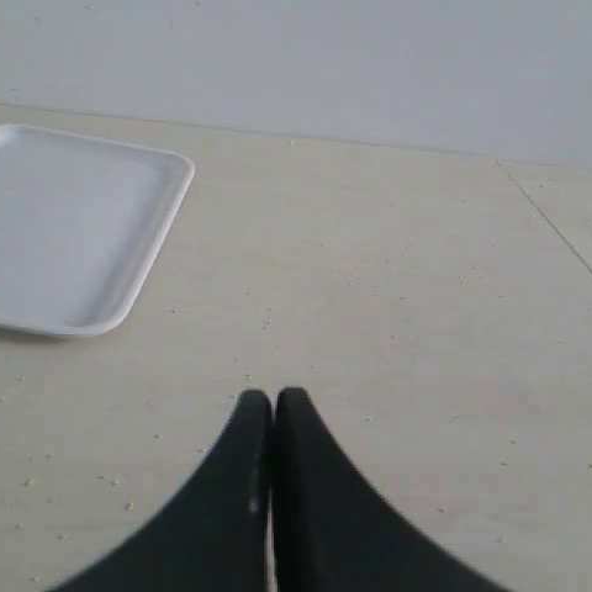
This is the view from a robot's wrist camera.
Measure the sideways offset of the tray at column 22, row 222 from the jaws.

Left by 18.8 centimeters.

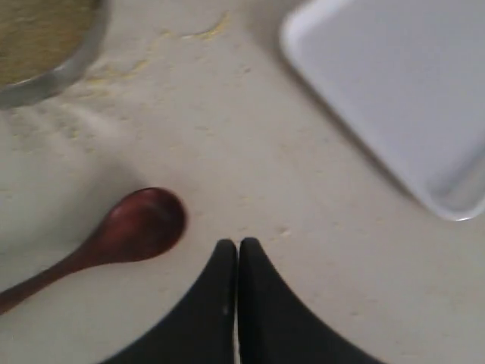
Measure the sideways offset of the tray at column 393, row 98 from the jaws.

Right by 12.2 centimeters.

